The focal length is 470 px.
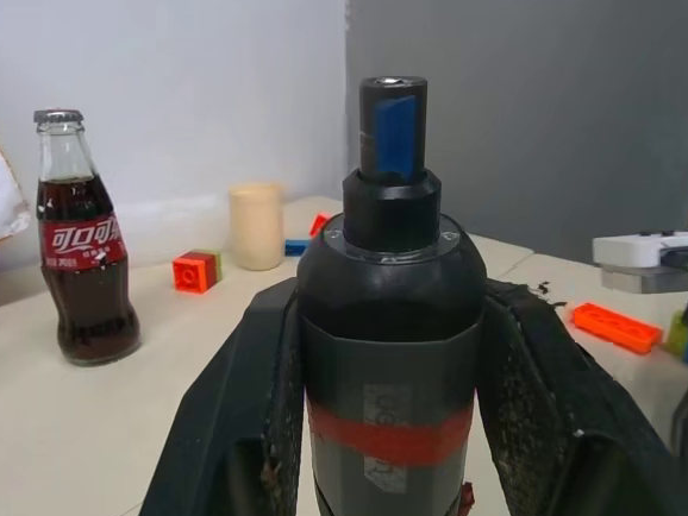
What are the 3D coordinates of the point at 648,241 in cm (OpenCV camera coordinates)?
(13.9, -0.7, 21.1)

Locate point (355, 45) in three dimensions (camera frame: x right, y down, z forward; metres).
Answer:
(0.021, -0.385, 0.837)

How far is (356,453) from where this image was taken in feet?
0.279

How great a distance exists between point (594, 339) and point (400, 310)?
1.230 ft

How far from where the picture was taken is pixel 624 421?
0.061 m

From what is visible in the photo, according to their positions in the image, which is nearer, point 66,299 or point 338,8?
point 66,299

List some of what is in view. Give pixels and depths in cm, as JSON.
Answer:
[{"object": "electric screwdriver", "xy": [388, 320], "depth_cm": 7.1}]

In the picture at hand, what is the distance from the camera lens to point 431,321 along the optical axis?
0.072 meters

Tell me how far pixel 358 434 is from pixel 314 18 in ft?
2.711

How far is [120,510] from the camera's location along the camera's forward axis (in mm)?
233

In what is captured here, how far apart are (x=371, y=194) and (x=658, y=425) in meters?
0.300

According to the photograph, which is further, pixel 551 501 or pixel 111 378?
pixel 111 378

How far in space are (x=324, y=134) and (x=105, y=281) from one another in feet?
1.936

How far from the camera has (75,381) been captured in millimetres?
341

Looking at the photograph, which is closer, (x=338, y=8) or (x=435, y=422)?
(x=435, y=422)

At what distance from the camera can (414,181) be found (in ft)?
0.230

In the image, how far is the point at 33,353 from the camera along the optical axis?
0.373 meters

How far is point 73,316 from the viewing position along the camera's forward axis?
346 millimetres
